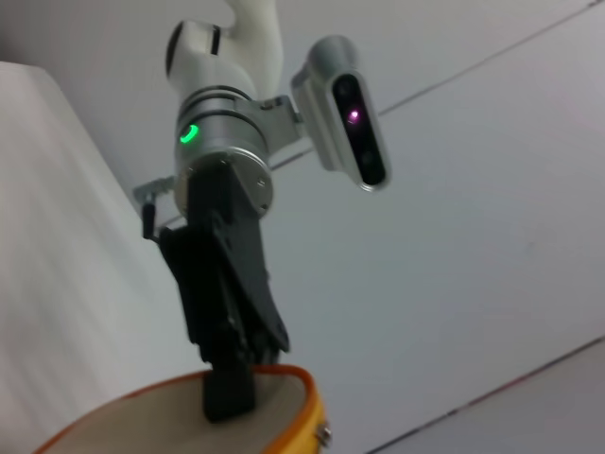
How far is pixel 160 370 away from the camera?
54.2cm

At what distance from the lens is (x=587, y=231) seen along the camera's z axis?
70.7 centimetres

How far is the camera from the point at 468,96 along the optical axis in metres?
0.663

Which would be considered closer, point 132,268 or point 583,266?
point 132,268

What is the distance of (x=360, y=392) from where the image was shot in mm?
749

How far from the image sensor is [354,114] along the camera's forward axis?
291mm

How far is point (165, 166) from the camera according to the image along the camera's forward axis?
0.693 m

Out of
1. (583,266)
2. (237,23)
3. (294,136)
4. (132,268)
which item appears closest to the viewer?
(294,136)

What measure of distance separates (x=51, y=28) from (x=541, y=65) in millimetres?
556

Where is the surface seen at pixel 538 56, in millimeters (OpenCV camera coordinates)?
(260, -195, 654)

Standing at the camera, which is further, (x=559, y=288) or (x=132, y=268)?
(x=559, y=288)

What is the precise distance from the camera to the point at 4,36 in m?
0.655

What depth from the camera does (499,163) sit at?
684 mm

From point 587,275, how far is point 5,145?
65.8 cm

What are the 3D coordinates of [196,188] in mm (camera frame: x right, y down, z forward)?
(-49, -17, 251)

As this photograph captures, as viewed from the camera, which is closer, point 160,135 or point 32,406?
point 32,406

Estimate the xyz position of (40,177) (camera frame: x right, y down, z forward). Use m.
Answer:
(-0.233, -0.044, 0.500)

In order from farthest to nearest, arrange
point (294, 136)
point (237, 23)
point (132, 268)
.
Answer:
point (132, 268) → point (237, 23) → point (294, 136)

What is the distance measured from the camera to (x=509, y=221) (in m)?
0.702

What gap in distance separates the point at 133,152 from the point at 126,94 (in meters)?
0.068

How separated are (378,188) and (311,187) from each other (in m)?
0.372

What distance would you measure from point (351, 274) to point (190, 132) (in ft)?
1.491

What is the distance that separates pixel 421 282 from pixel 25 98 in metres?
0.483
